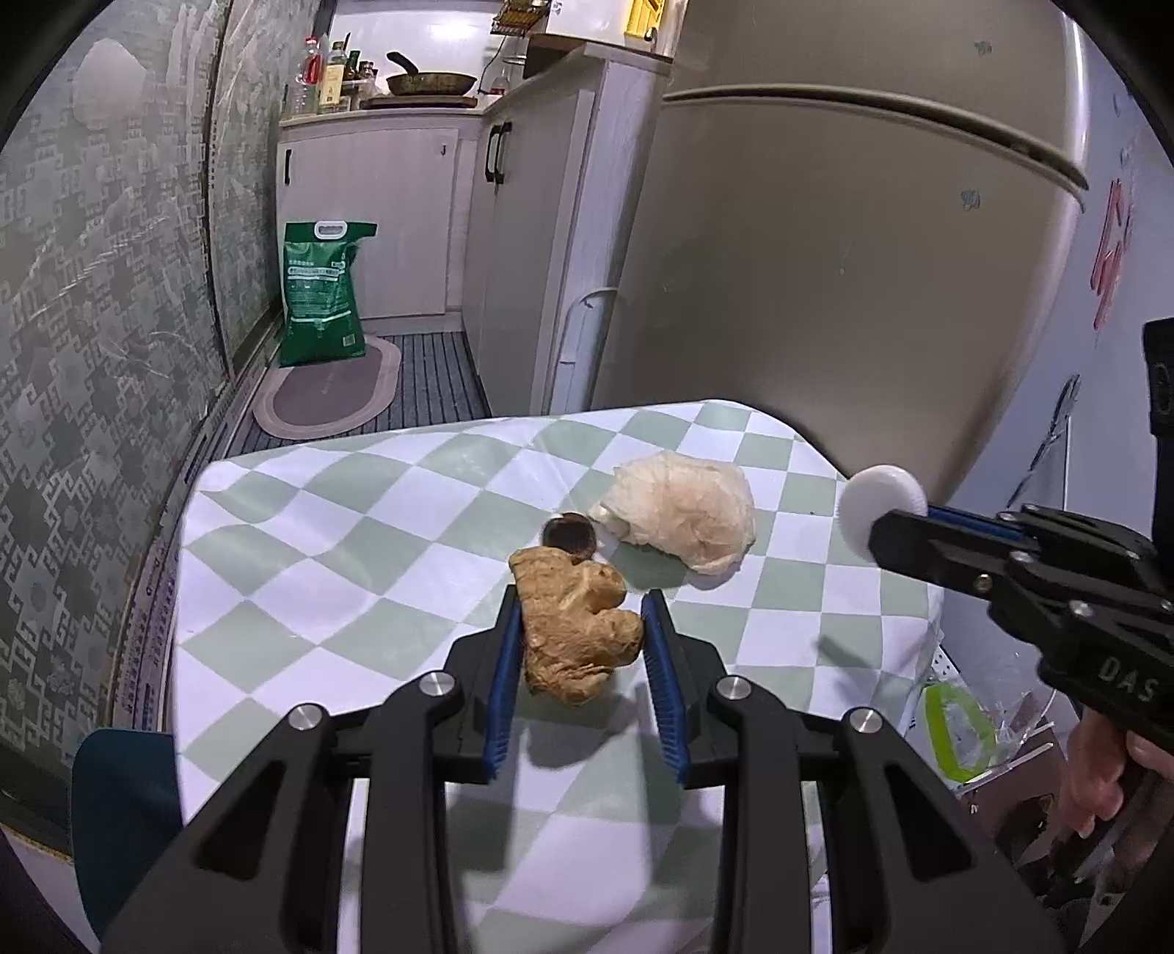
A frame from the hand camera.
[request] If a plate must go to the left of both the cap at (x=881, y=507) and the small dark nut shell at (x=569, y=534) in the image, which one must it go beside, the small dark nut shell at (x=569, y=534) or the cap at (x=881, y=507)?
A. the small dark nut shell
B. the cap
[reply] A. the small dark nut shell
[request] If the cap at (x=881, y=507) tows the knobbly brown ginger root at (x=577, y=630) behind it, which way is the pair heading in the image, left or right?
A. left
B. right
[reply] B. right
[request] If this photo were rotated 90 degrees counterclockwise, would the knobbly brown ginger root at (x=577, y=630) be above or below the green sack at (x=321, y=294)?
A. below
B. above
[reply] B. above
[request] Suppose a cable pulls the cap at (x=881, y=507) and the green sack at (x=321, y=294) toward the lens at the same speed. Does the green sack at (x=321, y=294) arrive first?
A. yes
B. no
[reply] B. no
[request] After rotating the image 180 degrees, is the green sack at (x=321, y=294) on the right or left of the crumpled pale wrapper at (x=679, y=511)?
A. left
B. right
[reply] B. right
